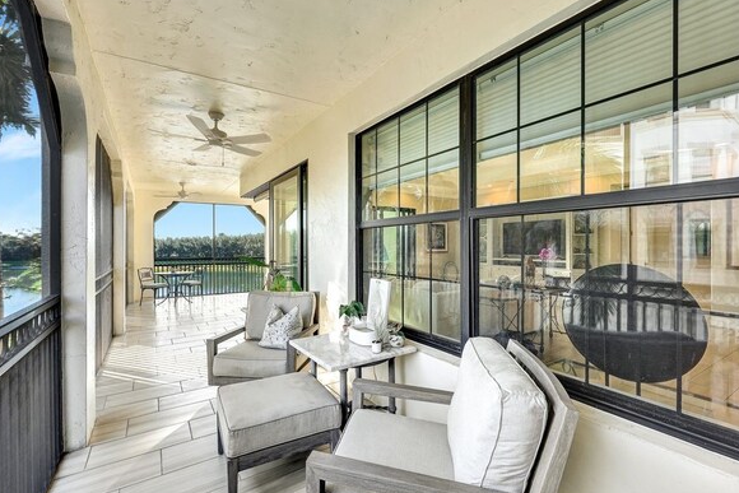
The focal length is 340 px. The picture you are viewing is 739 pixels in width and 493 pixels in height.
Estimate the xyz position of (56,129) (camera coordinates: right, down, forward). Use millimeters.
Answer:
(-1883, -703, 1934)

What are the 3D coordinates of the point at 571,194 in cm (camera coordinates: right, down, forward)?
(93, -24, 161)

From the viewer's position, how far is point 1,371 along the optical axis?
125cm

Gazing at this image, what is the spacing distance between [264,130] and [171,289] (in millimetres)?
5941

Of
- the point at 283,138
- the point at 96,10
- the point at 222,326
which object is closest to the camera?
the point at 96,10

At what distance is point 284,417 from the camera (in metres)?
1.76

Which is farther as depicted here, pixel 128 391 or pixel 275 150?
pixel 275 150

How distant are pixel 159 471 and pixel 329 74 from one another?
2.98 metres

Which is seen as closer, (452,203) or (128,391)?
(452,203)

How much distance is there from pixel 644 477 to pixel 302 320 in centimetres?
240

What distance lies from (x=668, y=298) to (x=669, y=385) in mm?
332

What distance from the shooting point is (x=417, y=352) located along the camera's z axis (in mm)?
2340

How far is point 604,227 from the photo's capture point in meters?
1.53

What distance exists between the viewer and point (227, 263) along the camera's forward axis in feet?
29.7

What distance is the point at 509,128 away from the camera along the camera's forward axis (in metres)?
1.90

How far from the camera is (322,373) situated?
3.40 metres

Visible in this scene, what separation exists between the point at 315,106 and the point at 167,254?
7391mm

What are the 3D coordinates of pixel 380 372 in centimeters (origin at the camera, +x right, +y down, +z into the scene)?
(8, 103, 272)

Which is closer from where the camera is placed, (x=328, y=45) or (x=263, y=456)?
(x=263, y=456)

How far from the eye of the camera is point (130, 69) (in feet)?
8.44

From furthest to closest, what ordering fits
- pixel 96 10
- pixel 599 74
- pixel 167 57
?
1. pixel 167 57
2. pixel 96 10
3. pixel 599 74

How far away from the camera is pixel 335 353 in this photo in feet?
6.87

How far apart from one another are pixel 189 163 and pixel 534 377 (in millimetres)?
6042
